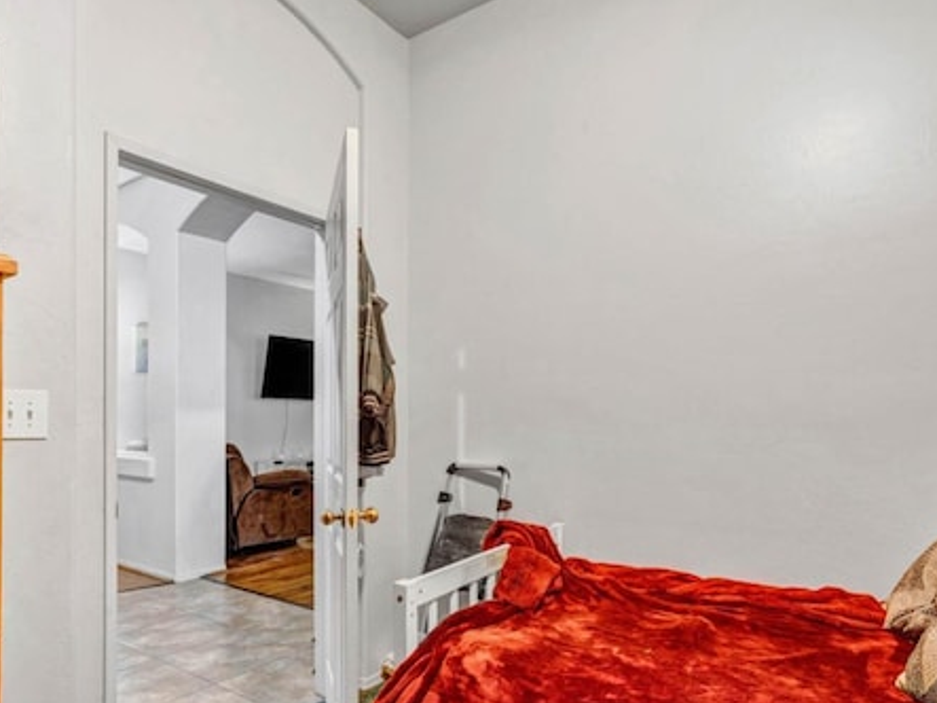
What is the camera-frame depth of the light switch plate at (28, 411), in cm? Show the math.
Opposite edges: (26, 389), (26, 441)
True size across the line of sight: about 14.6 cm
Size in pixels = 441 - 389 = 52 px
Focal length: about 590 px
Distance = focal length * true size / size in pixels = 590 * 14.6 / 52 = 165.7 cm
